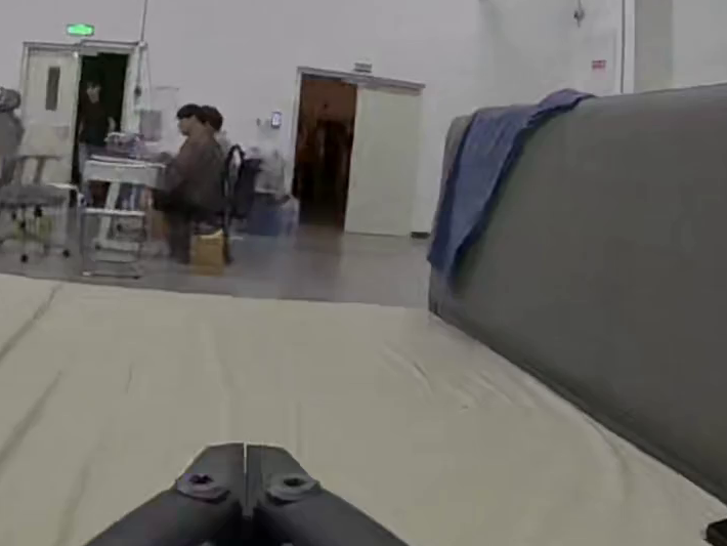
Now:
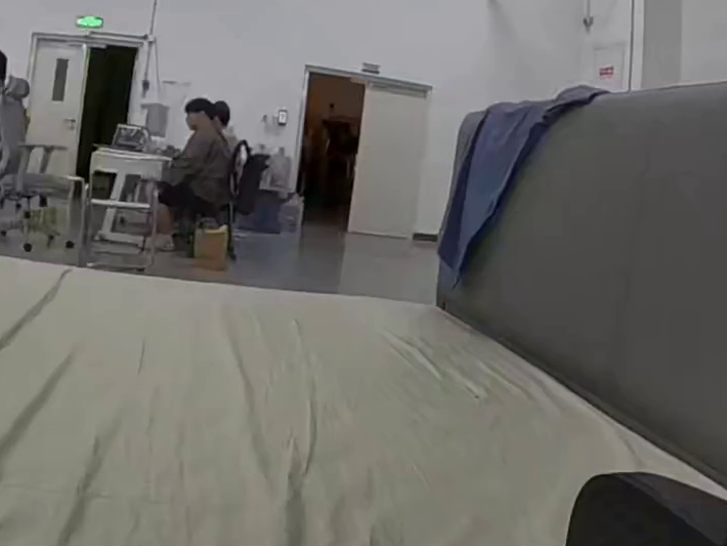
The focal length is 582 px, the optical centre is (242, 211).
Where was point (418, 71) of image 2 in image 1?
[410, 69]
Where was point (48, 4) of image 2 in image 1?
[38, 14]
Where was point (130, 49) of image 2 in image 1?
[121, 56]
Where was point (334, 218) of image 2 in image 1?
[330, 218]
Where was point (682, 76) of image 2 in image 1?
[673, 73]
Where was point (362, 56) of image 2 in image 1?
[354, 56]
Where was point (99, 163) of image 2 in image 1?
[93, 172]
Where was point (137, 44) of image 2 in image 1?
[128, 51]
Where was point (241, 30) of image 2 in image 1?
[231, 34]
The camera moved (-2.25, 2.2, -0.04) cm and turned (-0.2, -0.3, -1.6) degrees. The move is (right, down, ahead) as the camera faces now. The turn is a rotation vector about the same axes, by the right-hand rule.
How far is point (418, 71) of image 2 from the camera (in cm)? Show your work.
In image 1: (410, 69)
Lens distortion: too large to triangulate
Depth ≈ 730.7 cm
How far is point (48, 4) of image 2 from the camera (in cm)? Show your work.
In image 1: (38, 14)
Lens distortion: too large to triangulate
Depth ≈ 682.8 cm
